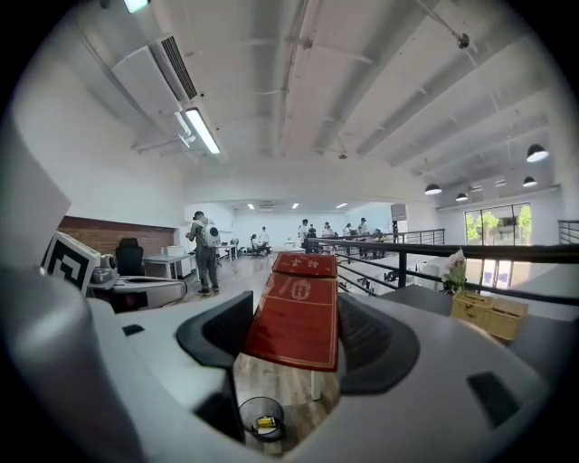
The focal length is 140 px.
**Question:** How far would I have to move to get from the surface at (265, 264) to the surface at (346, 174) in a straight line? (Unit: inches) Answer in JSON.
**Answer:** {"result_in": 166.0}

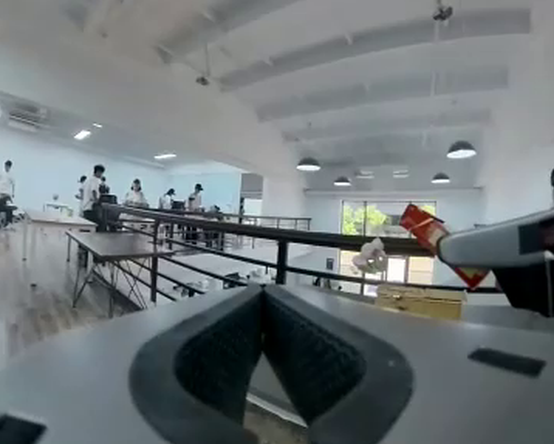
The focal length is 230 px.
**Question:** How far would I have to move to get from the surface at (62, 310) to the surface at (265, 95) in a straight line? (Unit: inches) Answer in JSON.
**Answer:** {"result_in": 198.4}

